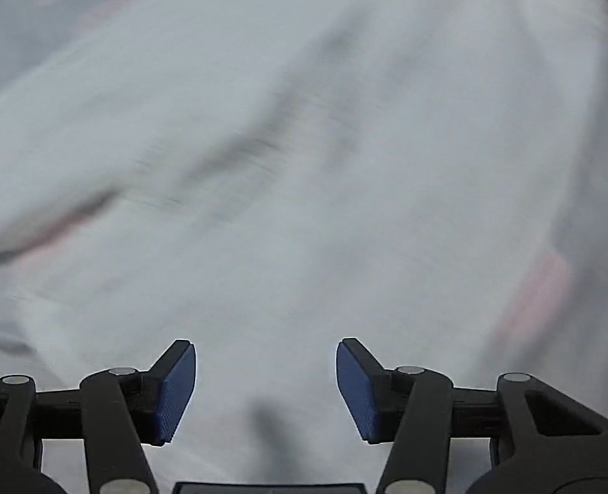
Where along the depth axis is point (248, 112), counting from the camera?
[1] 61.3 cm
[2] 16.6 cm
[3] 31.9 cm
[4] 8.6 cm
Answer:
3
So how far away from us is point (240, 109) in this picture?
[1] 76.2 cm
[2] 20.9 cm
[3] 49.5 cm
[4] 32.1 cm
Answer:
4
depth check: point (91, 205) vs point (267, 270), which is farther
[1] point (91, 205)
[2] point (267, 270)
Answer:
1
